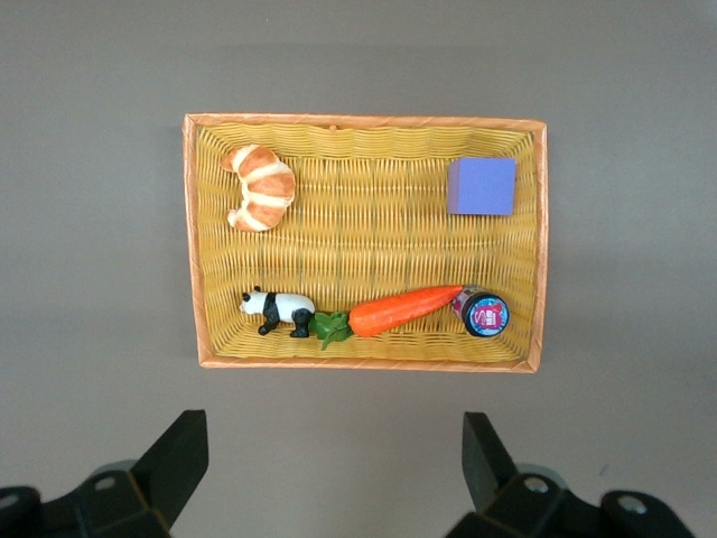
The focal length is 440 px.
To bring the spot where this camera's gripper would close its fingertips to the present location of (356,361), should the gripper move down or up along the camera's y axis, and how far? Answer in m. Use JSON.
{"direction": "down", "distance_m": 0.038}

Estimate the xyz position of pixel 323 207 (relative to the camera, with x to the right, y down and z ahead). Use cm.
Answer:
(-4.8, -8.1, 53.5)

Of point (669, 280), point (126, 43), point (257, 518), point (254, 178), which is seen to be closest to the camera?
point (254, 178)

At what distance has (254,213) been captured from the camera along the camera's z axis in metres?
0.49

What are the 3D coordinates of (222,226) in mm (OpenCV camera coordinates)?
(-168, -56, 523)

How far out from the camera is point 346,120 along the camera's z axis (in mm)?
463

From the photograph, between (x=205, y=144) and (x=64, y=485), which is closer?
(x=205, y=144)

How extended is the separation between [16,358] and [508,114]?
697 mm

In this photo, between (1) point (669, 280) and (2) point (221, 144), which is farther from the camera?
(1) point (669, 280)

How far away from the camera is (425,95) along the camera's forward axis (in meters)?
0.52

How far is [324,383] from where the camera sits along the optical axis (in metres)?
0.57

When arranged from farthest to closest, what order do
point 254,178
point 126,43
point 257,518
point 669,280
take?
point 257,518, point 669,280, point 126,43, point 254,178

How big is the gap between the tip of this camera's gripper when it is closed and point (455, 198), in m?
0.37

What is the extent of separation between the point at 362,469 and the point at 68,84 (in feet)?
1.99

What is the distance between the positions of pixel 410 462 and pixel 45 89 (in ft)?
2.15

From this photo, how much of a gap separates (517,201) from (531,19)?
0.22 m

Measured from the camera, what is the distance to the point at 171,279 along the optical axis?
548mm

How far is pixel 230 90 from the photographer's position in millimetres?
521

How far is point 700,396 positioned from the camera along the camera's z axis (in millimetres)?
570

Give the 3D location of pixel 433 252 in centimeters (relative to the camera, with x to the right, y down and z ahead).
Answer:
(8.8, -2.6, 54.1)

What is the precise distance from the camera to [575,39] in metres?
0.52

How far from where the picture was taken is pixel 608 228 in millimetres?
543

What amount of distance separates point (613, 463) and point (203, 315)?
0.57 metres

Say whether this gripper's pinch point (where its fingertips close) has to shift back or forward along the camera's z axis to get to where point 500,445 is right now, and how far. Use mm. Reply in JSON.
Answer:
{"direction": "back", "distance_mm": 38}

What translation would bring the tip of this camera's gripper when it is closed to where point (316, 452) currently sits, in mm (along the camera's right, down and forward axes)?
(-50, 176, 412)

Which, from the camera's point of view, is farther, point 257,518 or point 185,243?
point 257,518

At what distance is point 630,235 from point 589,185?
84 millimetres
